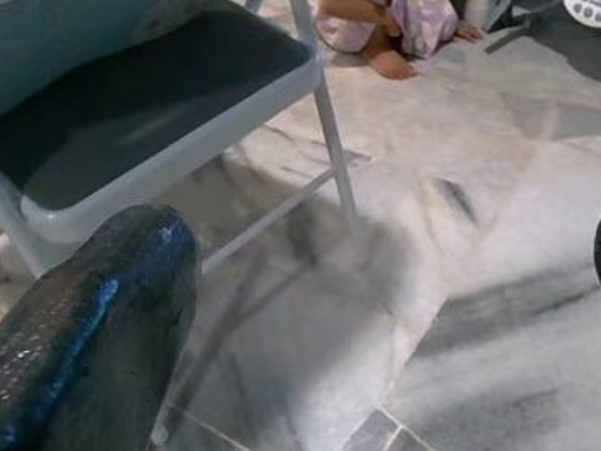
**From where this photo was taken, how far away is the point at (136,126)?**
69.3 cm

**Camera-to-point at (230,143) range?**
74.0 cm

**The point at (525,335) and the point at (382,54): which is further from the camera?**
The point at (382,54)

